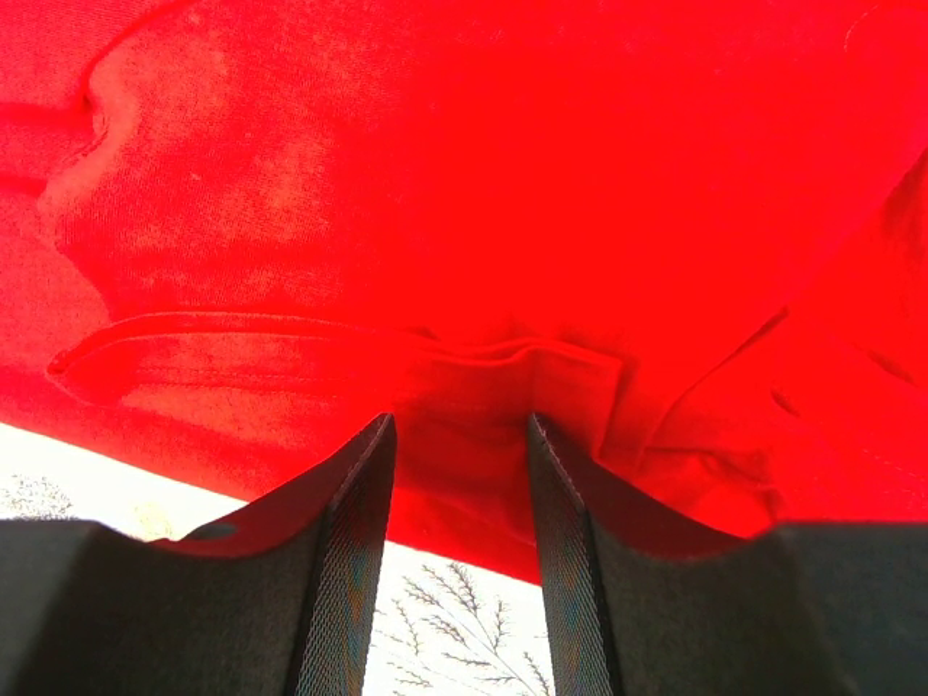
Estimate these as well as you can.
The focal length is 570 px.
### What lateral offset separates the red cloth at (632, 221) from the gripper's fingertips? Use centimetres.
right by 3.8

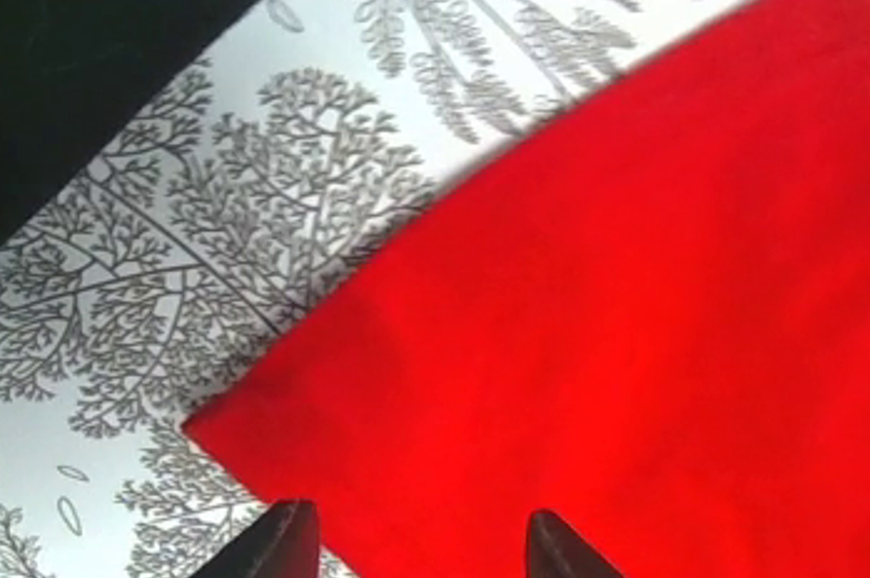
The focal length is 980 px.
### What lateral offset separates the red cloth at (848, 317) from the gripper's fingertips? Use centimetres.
right by 9.0

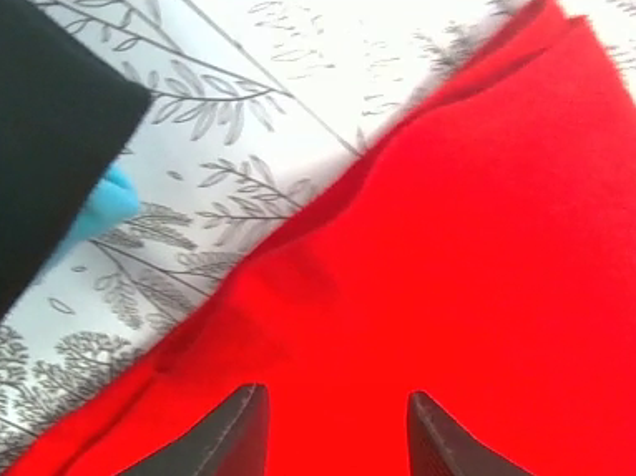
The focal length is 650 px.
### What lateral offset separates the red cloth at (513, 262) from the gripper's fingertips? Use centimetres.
right by 5.1

